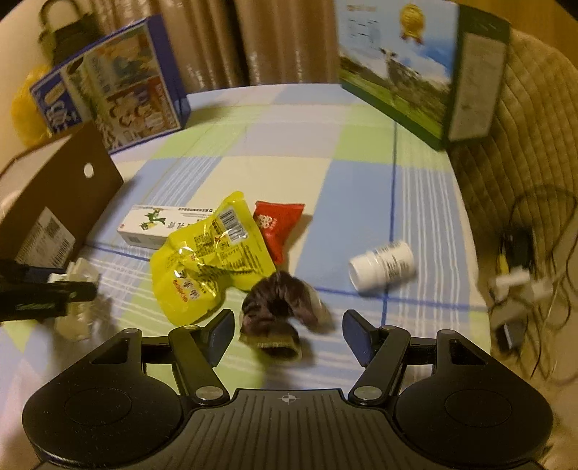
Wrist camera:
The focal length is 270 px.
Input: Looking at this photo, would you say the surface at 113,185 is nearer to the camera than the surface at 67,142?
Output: No
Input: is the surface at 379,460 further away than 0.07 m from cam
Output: No
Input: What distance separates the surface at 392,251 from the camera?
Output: That's 0.190 m.
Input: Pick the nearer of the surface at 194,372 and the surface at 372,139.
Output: That would be the surface at 194,372.
